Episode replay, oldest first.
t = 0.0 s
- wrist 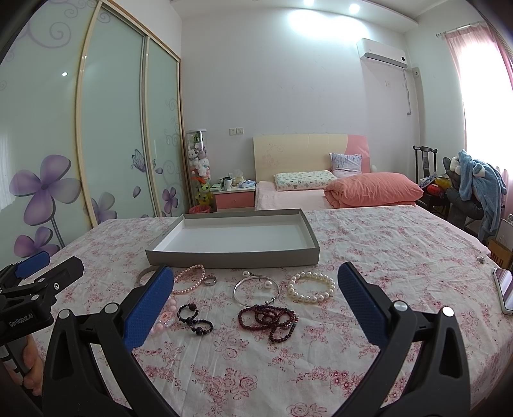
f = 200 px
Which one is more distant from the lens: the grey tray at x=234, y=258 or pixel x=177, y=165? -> pixel x=177, y=165
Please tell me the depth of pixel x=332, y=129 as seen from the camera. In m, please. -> 2.23
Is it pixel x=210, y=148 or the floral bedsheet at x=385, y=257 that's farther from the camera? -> pixel x=210, y=148
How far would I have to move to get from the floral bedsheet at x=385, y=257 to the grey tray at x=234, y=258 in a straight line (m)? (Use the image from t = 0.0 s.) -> 0.28
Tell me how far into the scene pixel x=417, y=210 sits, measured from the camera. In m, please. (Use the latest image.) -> 0.51
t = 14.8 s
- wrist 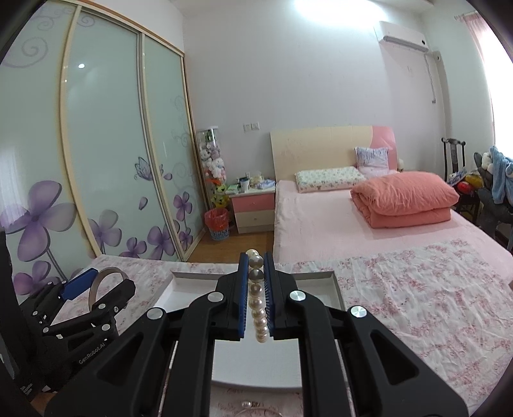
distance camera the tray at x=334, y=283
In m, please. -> 0.31
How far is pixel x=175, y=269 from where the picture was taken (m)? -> 0.45
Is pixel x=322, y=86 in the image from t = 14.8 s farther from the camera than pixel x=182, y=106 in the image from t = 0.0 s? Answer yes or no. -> No.
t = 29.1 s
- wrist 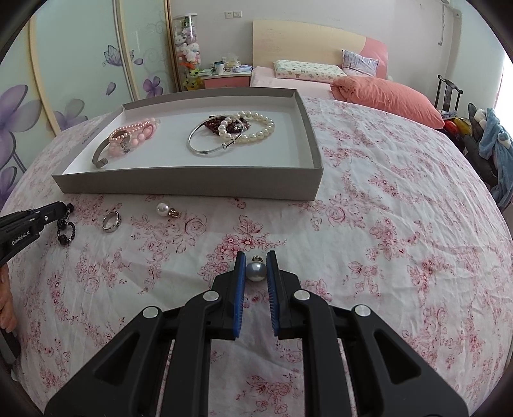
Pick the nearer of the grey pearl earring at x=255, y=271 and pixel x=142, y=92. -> grey pearl earring at x=255, y=271
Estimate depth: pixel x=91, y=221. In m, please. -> 0.15
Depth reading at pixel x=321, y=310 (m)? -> 0.07
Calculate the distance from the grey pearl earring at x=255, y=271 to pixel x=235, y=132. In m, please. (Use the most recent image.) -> 0.18
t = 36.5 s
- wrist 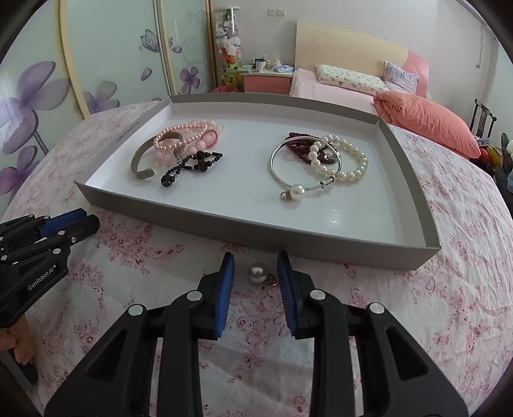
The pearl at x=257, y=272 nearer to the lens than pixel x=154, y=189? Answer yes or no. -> Yes.
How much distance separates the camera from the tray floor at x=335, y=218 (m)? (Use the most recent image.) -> 0.15
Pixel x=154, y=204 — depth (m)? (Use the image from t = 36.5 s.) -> 0.12
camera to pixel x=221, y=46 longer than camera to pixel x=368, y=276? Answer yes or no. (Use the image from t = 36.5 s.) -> Yes.
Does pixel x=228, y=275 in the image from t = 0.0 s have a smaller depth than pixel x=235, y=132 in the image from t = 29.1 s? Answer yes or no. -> No.
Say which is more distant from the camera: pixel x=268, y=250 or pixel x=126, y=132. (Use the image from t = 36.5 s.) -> pixel x=126, y=132
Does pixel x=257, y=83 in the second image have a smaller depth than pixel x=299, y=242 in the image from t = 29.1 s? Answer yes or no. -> No.
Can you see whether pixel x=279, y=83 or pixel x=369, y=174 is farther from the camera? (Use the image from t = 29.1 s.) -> pixel x=279, y=83
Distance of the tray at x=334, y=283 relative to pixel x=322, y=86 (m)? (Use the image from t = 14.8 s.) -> 2.19
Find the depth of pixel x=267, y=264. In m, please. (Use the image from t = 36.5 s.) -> 0.13
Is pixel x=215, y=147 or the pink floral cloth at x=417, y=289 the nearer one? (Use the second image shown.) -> pink floral cloth at x=417, y=289
